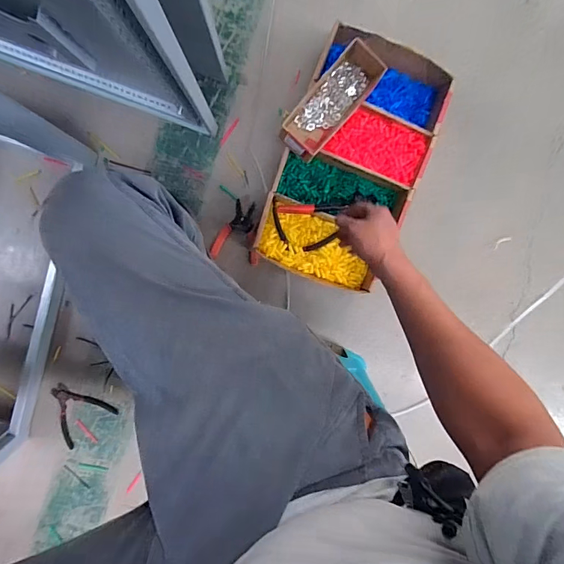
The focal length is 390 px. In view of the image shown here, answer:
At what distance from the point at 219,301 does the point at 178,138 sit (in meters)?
0.646

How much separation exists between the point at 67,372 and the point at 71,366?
18 millimetres

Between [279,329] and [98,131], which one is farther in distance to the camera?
[98,131]

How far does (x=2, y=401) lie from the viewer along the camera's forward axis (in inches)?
35.80

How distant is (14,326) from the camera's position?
2.949 feet

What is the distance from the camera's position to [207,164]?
92.1cm

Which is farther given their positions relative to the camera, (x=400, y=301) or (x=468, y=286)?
(x=468, y=286)

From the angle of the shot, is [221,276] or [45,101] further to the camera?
[45,101]

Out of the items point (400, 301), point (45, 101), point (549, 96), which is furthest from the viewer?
point (549, 96)

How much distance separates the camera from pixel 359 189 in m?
0.904

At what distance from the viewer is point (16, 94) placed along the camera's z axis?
0.835m

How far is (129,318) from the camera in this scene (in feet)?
1.258

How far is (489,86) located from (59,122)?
1.014 metres

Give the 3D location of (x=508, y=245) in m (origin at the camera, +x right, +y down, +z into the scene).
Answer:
(0.575, -0.092, 0.990)

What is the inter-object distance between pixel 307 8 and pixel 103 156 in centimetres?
56.4

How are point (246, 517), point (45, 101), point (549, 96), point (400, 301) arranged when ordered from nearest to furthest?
point (246, 517) < point (400, 301) < point (45, 101) < point (549, 96)

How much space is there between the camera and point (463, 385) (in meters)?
0.398

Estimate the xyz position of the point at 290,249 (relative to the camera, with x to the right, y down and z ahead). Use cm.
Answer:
(1.8, -7.2, 87.7)

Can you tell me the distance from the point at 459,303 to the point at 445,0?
0.744 m

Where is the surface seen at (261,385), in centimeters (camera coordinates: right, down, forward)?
(-1.9, 9.9, 37.3)

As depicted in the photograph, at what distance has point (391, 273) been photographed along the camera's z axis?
0.490m

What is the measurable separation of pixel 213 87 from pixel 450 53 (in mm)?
595

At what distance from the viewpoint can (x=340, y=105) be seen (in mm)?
815
